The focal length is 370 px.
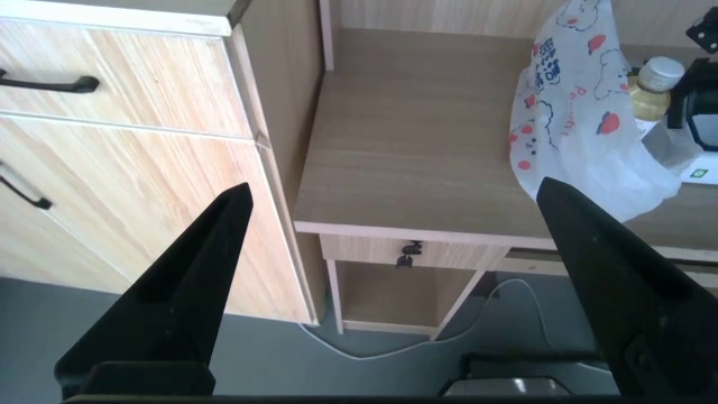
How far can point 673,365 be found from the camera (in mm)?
73

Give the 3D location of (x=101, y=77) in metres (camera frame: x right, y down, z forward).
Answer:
(-0.265, -0.140, 0.389)

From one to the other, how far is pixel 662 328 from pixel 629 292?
11mm

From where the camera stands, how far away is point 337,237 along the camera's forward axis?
55.8 centimetres

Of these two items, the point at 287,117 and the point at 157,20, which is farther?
the point at 287,117

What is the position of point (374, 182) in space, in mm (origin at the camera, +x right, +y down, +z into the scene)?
(28, -41, 542)

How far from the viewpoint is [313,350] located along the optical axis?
1097 millimetres

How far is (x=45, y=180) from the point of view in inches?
22.93

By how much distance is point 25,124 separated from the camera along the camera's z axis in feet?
1.542

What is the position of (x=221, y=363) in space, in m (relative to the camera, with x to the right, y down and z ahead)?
(-0.385, 0.440, 1.079)

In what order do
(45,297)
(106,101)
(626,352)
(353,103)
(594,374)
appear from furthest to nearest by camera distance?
(45,297) → (594,374) → (353,103) → (106,101) → (626,352)

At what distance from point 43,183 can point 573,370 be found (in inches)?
52.09

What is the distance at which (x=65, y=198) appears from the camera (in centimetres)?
61.9

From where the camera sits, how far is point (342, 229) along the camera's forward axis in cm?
51.0

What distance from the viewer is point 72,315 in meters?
1.173

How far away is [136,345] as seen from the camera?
7.2 cm

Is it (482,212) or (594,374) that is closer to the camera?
(482,212)

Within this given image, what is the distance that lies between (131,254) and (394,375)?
747 millimetres

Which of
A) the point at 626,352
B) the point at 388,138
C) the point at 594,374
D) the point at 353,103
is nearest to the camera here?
the point at 626,352

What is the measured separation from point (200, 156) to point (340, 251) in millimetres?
253

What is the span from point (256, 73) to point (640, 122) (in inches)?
18.11

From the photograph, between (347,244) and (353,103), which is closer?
(347,244)

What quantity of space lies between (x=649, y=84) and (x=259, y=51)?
44.7 cm
